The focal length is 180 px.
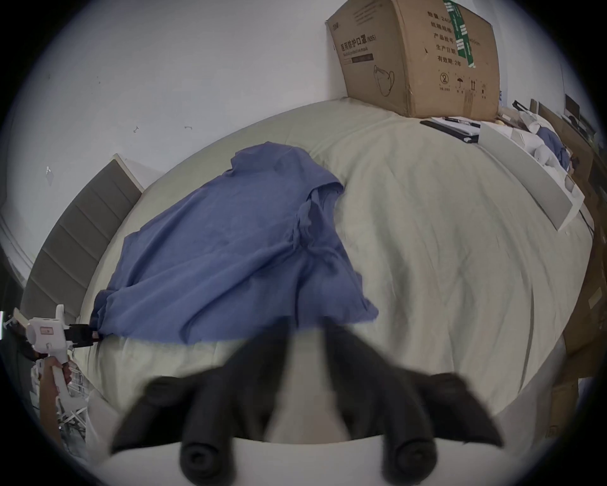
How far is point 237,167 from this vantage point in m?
0.322

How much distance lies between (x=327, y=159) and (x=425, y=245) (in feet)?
0.757

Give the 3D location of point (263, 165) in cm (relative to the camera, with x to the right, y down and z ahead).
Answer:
(-7.2, -14.3, 30.3)

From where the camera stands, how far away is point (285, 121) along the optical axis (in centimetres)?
63.1

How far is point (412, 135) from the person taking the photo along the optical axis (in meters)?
0.311

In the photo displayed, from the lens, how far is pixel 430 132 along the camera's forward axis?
0.308m

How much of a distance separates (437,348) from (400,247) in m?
0.104

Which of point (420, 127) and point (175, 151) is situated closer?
point (420, 127)

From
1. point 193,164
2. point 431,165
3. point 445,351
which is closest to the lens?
point 445,351

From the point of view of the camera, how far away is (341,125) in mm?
423

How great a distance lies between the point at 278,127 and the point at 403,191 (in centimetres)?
56.9

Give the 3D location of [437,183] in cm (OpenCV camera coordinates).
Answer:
(19.6, -8.8, 20.6)

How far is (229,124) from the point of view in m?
0.817

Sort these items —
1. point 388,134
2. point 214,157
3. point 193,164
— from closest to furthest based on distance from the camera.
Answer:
point 388,134 < point 214,157 < point 193,164

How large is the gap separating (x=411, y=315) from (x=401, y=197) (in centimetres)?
14.9

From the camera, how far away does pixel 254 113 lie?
0.799 meters

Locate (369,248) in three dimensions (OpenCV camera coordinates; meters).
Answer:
(0.068, 0.005, 0.178)

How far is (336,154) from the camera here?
1.031ft

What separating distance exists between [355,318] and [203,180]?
1.732 feet

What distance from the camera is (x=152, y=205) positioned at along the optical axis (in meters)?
0.544

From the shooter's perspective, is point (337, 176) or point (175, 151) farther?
point (175, 151)

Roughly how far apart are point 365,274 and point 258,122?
952 millimetres

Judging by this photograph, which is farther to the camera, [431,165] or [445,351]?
[431,165]
